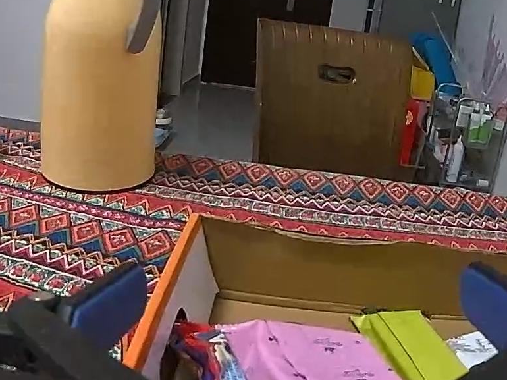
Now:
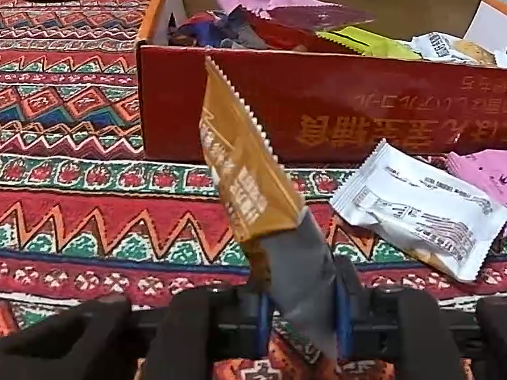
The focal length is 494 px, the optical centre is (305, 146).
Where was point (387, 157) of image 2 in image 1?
out of view
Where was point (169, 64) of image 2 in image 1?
out of view
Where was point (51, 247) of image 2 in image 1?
out of view
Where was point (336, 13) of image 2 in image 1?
out of view
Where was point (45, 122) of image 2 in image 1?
out of view
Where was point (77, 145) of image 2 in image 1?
out of view
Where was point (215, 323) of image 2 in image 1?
on the gripper
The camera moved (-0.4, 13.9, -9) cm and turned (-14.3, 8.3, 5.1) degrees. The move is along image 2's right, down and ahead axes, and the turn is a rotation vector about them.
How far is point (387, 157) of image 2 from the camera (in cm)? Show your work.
In image 1: out of view, so can't triangulate
Depth ≈ 27.1 cm
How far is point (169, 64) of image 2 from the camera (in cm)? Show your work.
In image 1: out of view, so can't triangulate
Depth ≈ 24.3 cm
